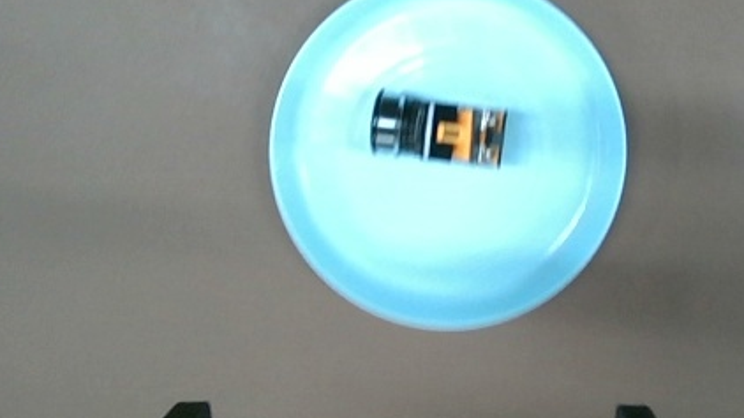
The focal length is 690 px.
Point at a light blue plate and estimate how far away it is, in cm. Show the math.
Location: (438, 246)
Endpoints: (270, 150), (624, 150)
Span in pixels = 624 - 270 = 354 px
True span ~ 18.5 cm
Depth = focal length * true span / span in pixels = 690 * 18.5 / 354 = 36.1 cm
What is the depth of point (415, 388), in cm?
39.3
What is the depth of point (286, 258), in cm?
38.5
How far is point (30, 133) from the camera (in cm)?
37.9
